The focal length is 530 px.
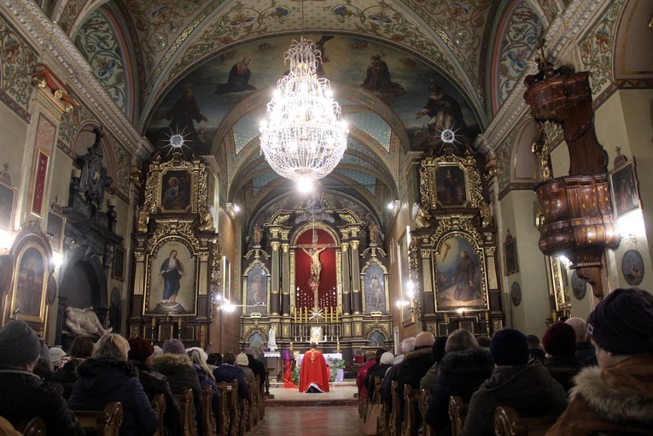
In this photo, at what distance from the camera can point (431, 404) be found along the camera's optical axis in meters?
3.58

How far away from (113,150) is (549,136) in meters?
9.41

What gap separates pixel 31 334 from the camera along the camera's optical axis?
8.71ft

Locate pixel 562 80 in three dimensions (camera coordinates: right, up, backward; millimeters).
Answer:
(3524, 2042, -7914)

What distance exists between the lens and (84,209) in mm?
10594

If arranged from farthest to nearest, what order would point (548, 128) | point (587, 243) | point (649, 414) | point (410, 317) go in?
point (410, 317), point (548, 128), point (587, 243), point (649, 414)

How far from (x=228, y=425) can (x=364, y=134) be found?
13.4 metres

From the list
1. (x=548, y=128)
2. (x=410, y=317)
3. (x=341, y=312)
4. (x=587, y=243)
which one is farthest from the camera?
(x=341, y=312)

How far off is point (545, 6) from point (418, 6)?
3.58m

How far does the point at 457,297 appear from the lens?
13.3 meters

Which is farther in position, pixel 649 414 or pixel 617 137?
pixel 617 137

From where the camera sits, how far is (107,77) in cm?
1232

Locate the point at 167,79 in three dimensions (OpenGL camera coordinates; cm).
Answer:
(-408, 357, -1365)

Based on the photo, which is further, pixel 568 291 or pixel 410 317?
pixel 410 317

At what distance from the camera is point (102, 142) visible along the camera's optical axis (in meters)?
11.9

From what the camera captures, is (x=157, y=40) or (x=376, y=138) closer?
(x=157, y=40)

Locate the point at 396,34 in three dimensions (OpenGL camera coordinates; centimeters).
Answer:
(177, 463, -1342)

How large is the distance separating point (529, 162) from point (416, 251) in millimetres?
3546

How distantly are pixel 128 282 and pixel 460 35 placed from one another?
33.2ft

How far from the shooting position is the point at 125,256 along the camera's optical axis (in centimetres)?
1322

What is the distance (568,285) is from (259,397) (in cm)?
643

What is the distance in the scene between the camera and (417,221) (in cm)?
1377

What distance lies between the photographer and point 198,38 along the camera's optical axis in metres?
12.9
